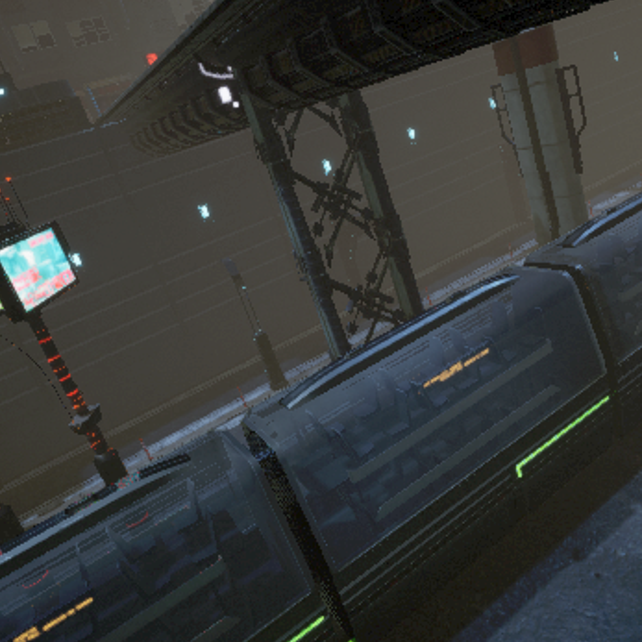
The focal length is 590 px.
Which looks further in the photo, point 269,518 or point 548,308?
point 548,308

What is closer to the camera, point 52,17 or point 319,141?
point 319,141

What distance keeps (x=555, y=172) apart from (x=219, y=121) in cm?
1117

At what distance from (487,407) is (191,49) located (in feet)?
37.5

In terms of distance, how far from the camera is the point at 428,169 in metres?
31.8

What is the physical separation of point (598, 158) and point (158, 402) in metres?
31.7

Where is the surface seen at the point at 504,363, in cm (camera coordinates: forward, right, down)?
(1298, 411, 92)

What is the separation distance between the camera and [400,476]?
538 inches

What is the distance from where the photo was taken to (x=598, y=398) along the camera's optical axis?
546 inches

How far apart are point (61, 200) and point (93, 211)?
3.95 ft

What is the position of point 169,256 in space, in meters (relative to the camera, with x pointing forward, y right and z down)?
(26.85, -6.65, -2.97)

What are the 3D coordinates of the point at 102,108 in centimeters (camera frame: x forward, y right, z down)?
(3476, -1253, -1244)

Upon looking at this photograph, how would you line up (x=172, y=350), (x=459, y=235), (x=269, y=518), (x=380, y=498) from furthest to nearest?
1. (x=459, y=235)
2. (x=172, y=350)
3. (x=380, y=498)
4. (x=269, y=518)

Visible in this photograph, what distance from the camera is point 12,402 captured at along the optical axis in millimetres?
24698

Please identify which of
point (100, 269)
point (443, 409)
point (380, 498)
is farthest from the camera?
point (100, 269)

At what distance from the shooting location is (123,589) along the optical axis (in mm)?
11197

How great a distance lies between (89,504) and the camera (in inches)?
402

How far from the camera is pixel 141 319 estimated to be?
26351 mm

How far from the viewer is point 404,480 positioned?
46.3ft

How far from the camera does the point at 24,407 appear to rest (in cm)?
2493

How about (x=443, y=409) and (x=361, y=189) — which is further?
(x=361, y=189)

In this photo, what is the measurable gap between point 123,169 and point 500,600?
2124 centimetres

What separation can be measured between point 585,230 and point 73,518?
12894mm
